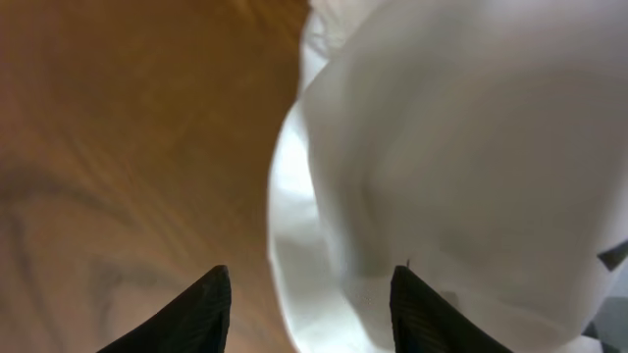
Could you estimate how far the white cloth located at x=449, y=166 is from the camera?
I'd say 26.2 centimeters.
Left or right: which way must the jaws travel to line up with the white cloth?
Right.
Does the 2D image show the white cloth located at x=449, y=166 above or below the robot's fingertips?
The white cloth located at x=449, y=166 appears above the robot's fingertips in the 2D image.
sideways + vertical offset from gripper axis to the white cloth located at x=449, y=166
Shift 11.3 centimeters right and 3.1 centimeters down.
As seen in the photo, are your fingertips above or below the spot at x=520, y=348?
The fingertips appear above the spot at x=520, y=348 in the photo.
